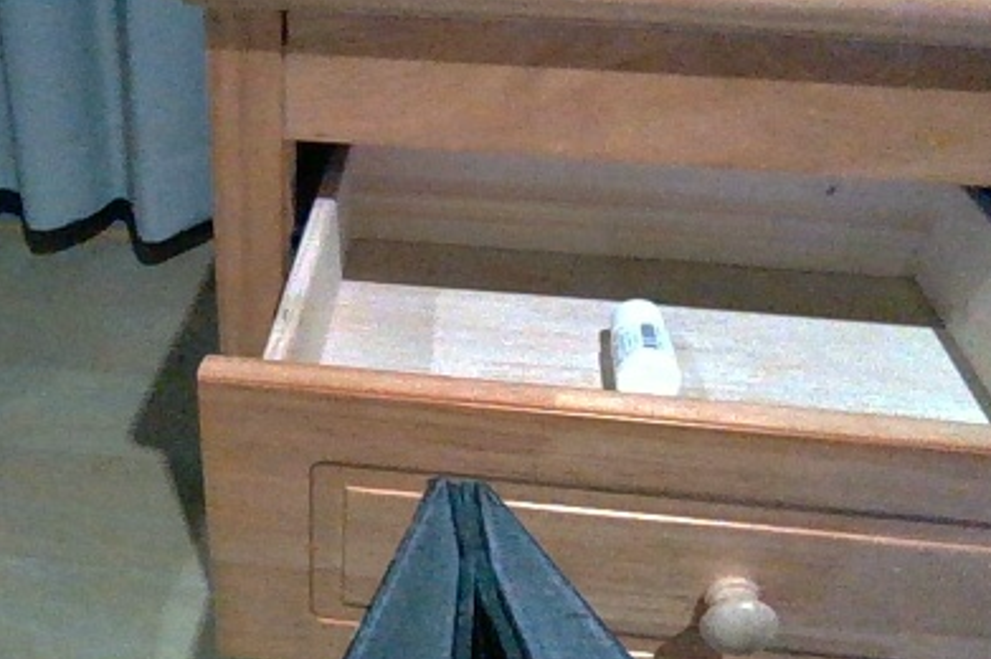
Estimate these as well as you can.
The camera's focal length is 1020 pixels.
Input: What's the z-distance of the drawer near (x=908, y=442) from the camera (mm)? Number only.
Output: 306
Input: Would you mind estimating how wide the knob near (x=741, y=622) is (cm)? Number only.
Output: 2
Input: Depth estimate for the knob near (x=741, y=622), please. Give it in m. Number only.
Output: 0.33
